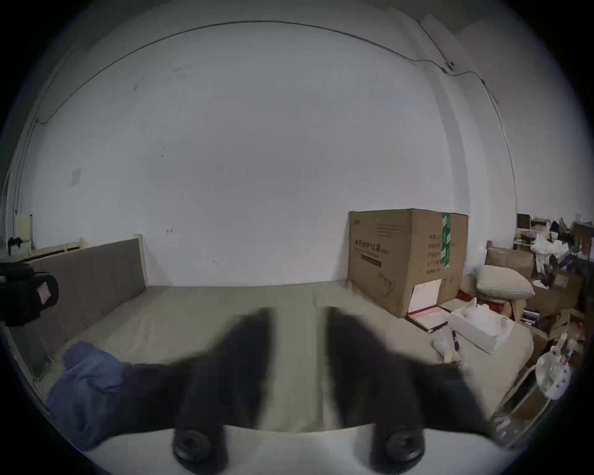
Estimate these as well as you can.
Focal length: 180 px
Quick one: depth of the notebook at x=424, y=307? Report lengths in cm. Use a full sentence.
The distance between the camera and the notebook at x=424, y=307 comes out to 67.4 centimetres.
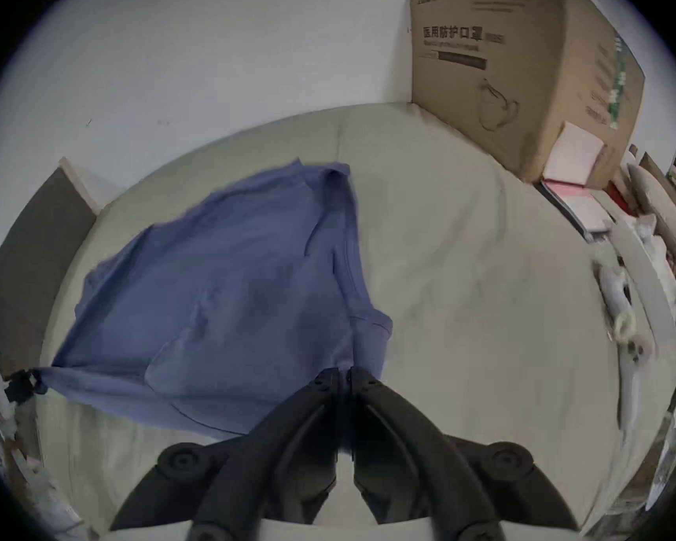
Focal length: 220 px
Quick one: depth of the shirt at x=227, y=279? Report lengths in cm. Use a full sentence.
The distance between the camera and the shirt at x=227, y=279 comes out to 23.5 centimetres.
